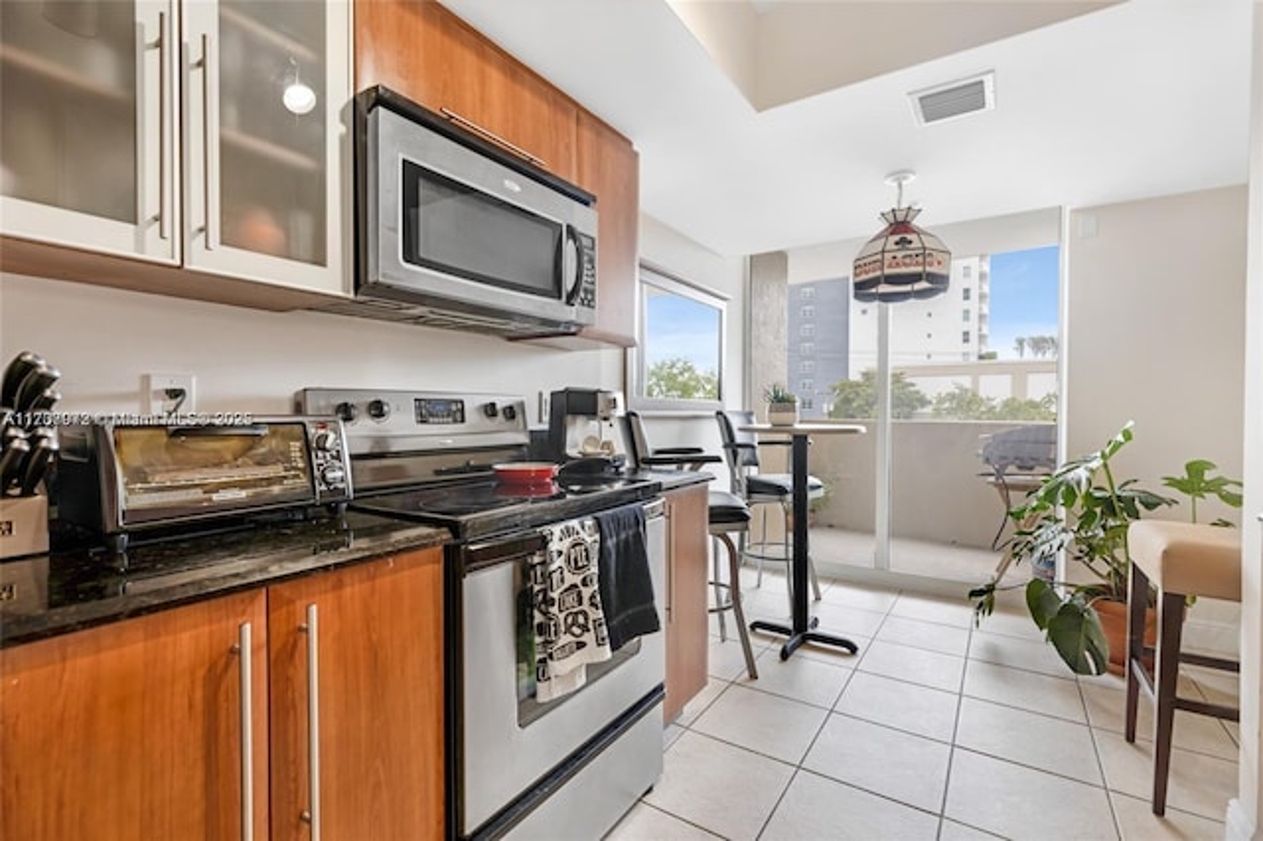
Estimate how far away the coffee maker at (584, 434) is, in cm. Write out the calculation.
Opposite edges: (589, 388), (589, 460)
True size ≈ 26.0 cm
Size in the image = 460 − 388 = 72 px
Focal length ≈ 570 px
Depth = focal length × true size ÷ size in the image = 570 × 26.0 ÷ 72 = 205.8 cm
